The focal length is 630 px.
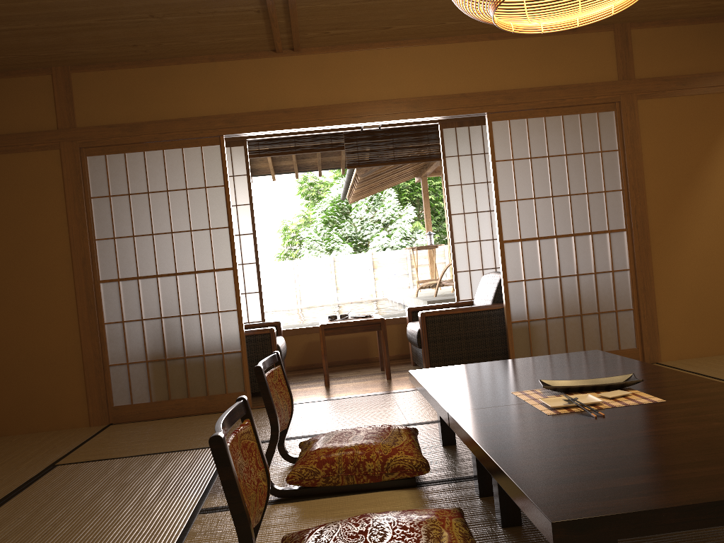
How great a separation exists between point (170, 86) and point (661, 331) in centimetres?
396

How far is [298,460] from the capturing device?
8.58 feet

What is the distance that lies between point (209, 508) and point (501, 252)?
112 inches

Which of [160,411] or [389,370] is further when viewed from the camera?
[389,370]

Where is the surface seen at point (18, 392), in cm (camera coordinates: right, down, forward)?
(-238, 75, 434)

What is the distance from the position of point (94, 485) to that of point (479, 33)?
3.79 metres

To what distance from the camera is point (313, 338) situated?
614 centimetres

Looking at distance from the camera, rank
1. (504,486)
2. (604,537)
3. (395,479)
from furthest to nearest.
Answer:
(395,479)
(504,486)
(604,537)

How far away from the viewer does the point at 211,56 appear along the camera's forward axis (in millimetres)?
4389

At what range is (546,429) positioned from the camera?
1.87 metres

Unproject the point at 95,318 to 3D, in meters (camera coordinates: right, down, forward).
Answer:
(-1.85, 0.24, 4.36)

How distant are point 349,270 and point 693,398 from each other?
33.8ft

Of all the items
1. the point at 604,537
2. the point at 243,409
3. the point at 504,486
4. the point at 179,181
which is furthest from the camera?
the point at 179,181

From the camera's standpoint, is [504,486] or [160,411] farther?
[160,411]

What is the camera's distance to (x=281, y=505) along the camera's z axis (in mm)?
2451

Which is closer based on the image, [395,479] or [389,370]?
[395,479]

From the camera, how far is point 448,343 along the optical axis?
488 centimetres

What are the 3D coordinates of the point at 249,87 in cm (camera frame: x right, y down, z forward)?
(-79, -139, 442)

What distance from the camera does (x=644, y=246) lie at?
15.1 feet

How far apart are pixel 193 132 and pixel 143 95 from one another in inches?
16.7

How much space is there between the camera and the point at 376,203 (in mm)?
18204

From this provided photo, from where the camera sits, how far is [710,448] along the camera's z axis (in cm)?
155

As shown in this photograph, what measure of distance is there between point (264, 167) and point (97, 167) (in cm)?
221
